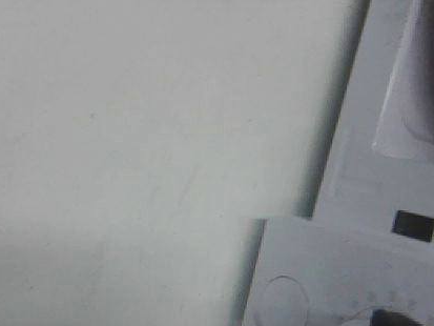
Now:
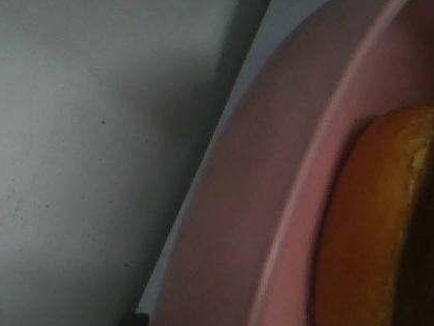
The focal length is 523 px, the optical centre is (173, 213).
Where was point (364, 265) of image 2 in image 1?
out of view
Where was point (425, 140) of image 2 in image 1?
out of view
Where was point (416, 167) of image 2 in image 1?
out of view
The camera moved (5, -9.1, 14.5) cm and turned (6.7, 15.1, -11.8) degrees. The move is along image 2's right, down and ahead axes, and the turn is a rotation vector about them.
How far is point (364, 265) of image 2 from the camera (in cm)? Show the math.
Match in image 1: out of view, so can't triangulate
Depth ≈ 14.6 cm
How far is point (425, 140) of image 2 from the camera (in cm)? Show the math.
Match in image 1: out of view, so can't triangulate
Depth ≈ 14.3 cm
